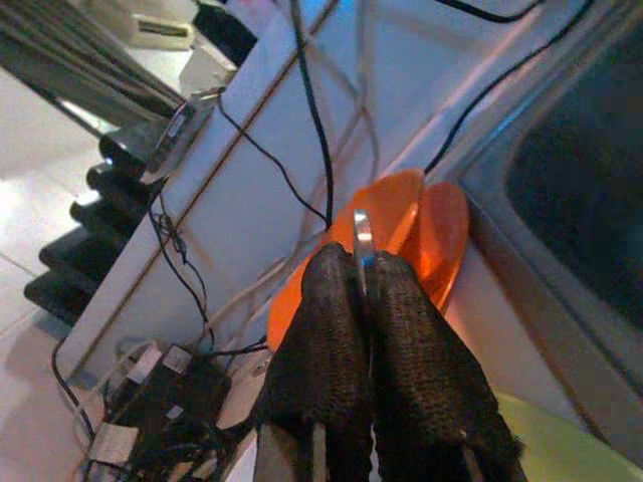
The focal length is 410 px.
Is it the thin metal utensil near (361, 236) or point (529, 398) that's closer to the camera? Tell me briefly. The thin metal utensil near (361, 236) is closer.
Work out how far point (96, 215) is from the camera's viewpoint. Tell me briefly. Somewhere near 59.0 centimetres.
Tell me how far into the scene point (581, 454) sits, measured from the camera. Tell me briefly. Somewhere near 12.7 centimetres.
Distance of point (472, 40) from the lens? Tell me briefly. 40.4 centimetres.
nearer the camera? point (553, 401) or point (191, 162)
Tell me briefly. I'd say point (553, 401).
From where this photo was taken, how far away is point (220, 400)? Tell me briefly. Roughly 54.3 centimetres from the viewpoint.
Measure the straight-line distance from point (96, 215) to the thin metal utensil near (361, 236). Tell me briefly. Around 60.5 centimetres.
